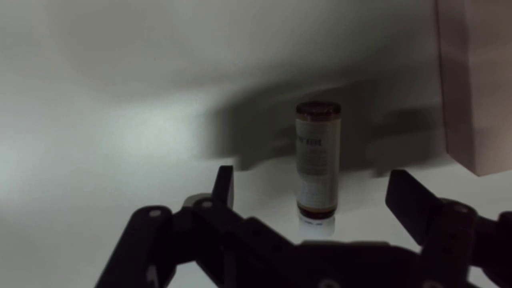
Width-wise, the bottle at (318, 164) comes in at 2 cm.
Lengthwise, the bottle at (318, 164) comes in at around 7 cm.
